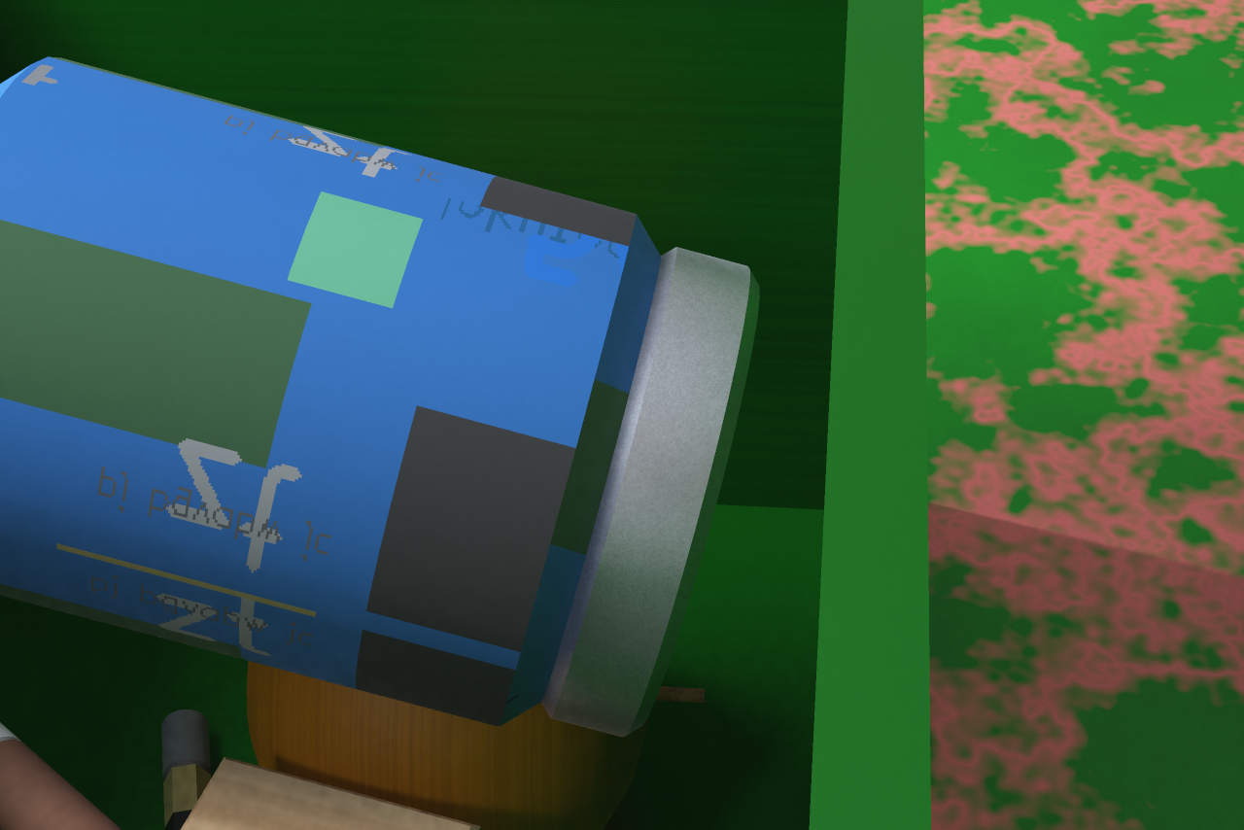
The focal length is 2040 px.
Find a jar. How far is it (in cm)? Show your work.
Position in the image: (352, 403)
Endpoints: (261, 663), (396, 149)
Span in pixels = √((396 − 261)² + (663 − 149)²) = 531 px
Real span ≈ 7.5 cm
Distance = focal length × real span ÷ span in pixels = 2040 × 7.5 ÷ 531 = 28.8 cm
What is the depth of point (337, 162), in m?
0.283
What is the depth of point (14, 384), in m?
0.264
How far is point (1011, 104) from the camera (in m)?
0.586
